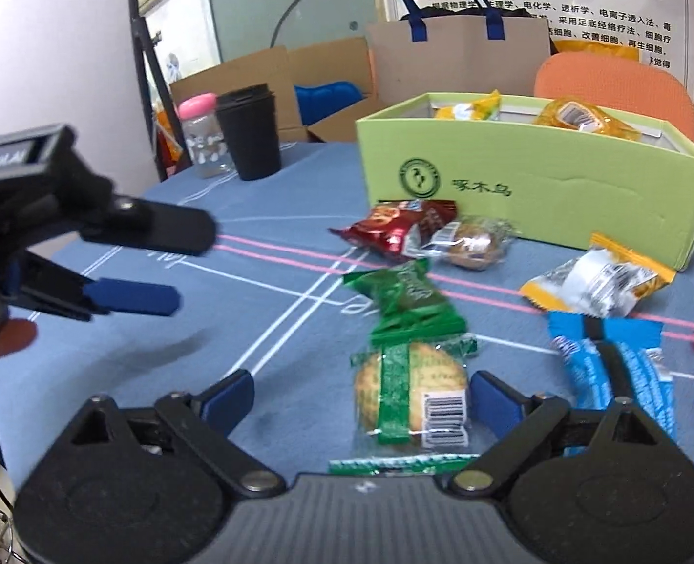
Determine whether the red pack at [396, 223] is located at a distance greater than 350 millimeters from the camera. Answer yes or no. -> no
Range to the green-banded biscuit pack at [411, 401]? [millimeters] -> The depth is 144 millimeters.
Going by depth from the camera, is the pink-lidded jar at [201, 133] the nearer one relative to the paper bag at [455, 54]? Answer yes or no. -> yes
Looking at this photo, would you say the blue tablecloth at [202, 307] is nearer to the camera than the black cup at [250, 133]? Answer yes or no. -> yes
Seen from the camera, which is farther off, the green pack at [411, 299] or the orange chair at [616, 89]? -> The orange chair, by depth.
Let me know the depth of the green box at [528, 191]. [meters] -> The green box at [528, 191] sits about 0.235 meters away.
